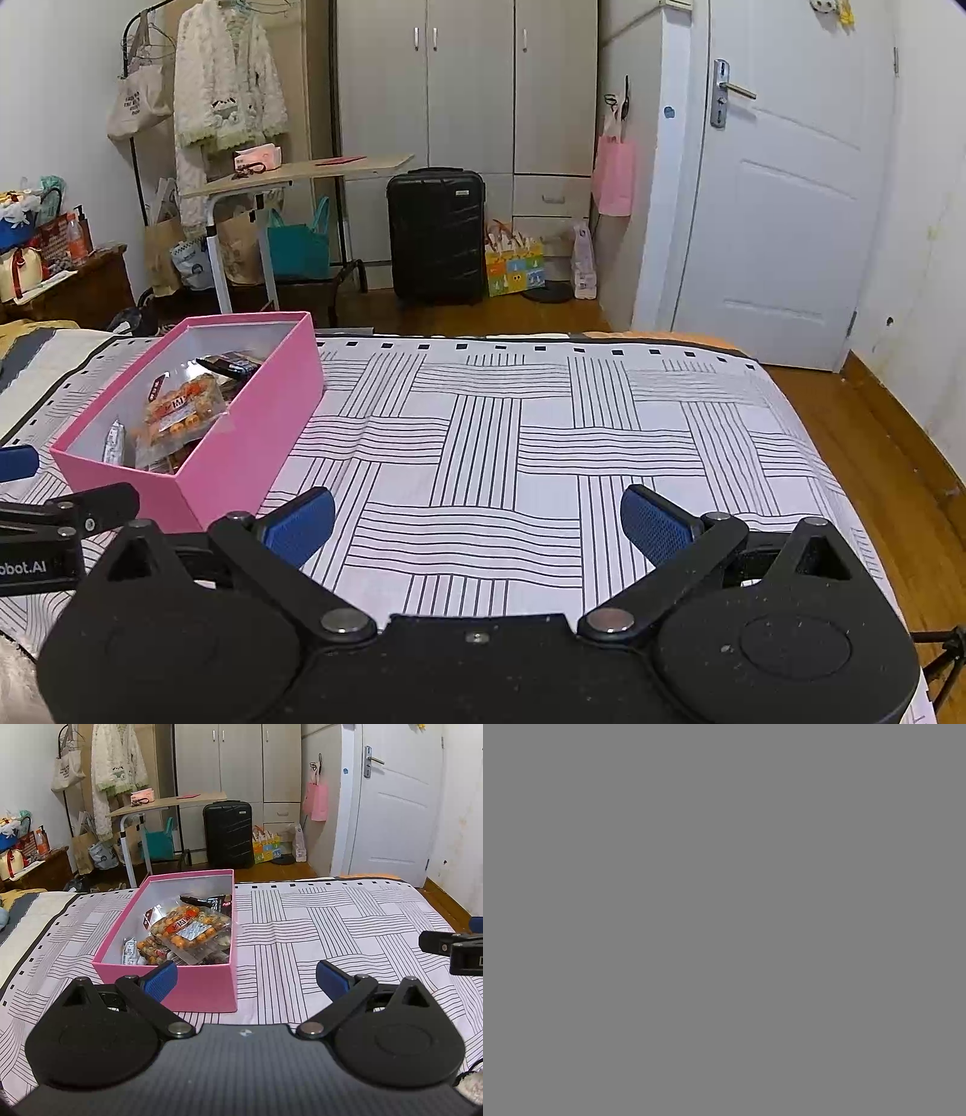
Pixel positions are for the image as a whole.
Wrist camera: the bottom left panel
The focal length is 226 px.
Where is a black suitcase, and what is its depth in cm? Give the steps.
Location: (227, 834)
Edges: (204, 836), (252, 834)
Size in the image = √((252 - 204)² + (836 - 834)²) = 48 px
True size ≈ 35.8 cm
Depth = focal length × true size / size in the image = 226 × 35.8 / 48 = 168.6 cm
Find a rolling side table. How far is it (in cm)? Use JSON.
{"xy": [168, 804], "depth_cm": 88.5}
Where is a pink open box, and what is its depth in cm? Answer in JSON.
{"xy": [199, 988], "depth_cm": 27.8}
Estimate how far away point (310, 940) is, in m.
0.437
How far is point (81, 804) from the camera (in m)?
1.394
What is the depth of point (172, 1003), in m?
0.300
